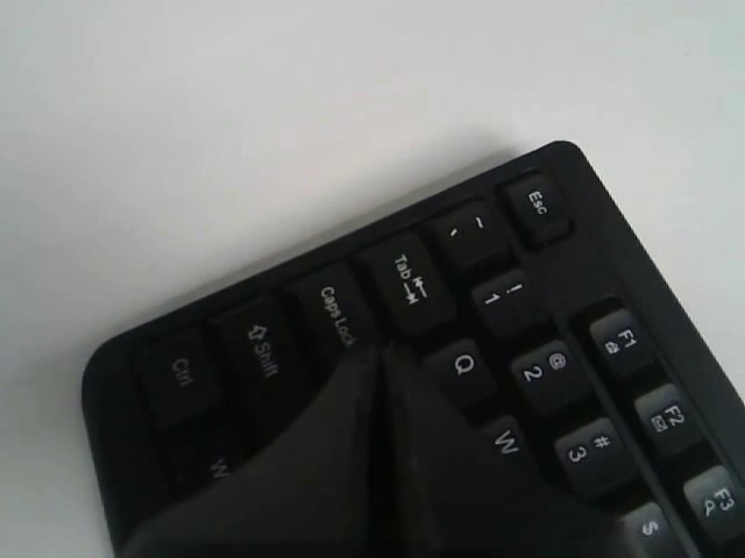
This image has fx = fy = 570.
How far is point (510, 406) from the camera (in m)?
0.130
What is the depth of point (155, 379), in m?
0.134
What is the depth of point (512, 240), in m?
0.143
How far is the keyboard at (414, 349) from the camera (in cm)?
13.5
